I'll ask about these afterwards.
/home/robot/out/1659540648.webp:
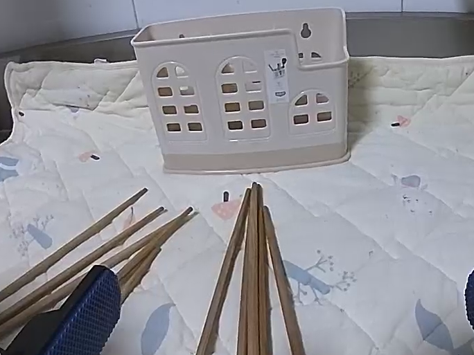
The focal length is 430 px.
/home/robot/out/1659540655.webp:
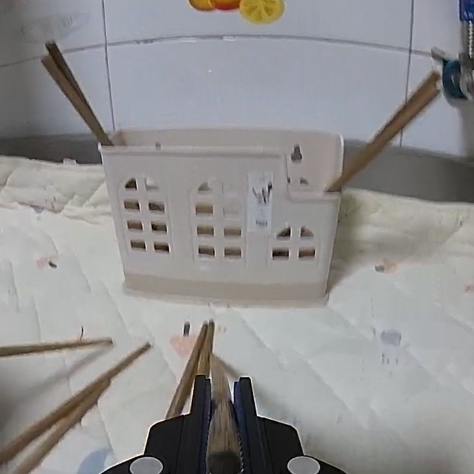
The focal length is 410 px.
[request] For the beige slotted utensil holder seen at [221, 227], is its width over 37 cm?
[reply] nope
